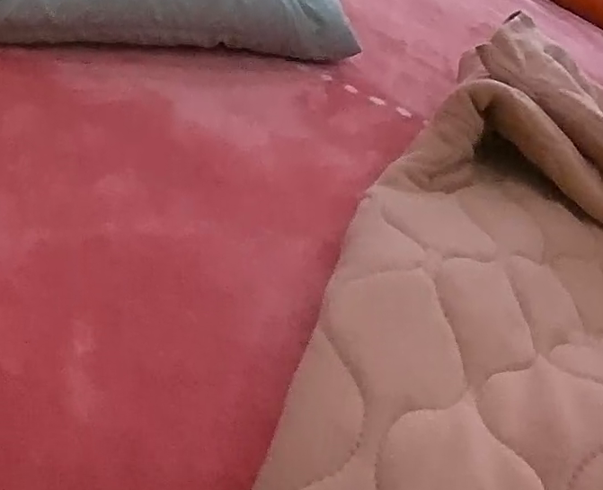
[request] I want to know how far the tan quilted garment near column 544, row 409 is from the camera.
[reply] The camera is 0.174 m from the tan quilted garment near column 544, row 409.
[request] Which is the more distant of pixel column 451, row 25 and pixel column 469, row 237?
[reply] The farther one is pixel column 451, row 25.
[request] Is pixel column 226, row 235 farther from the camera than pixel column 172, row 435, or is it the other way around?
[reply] Pixel column 226, row 235 sits farther back.
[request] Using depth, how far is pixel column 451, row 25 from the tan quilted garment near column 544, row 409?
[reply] roughly 0.470 m
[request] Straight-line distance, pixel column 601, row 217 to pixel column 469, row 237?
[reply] Approximately 0.114 m.
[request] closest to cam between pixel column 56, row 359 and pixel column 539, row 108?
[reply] Pixel column 56, row 359 is nearer.
